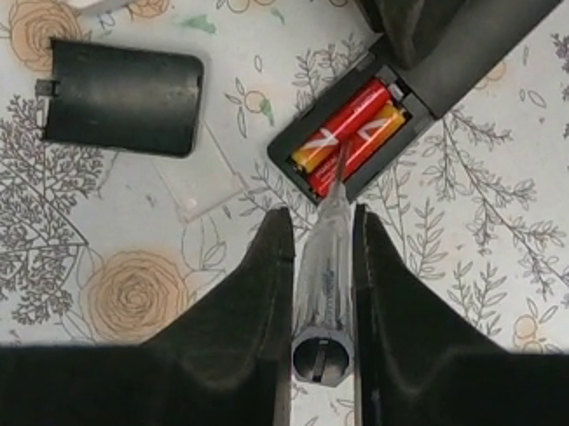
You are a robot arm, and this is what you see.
Question: Estimate the true distance between the surface at 501,337 and the surface at 81,404. Give it in millimetres. Number only.
Answer: 263

Question: What depth would a depth sensor at the camera report for the surface at 393,16? Give it in millimetres. Number only.
Answer: 202

Question: distance from the surface at 51,98 to the surface at 393,16? Give it in millimetres. Number only.
Answer: 131

Question: What's the range from the camera to the surface at 145,35? Give it in millimetres. Number only.
Answer: 257

Question: The surface at 81,404 or the surface at 250,81, farther from camera?
Answer: surface at 250,81

Question: Give me the depth of the surface at 51,98. Give it in millimetres. Number only.
Answer: 255

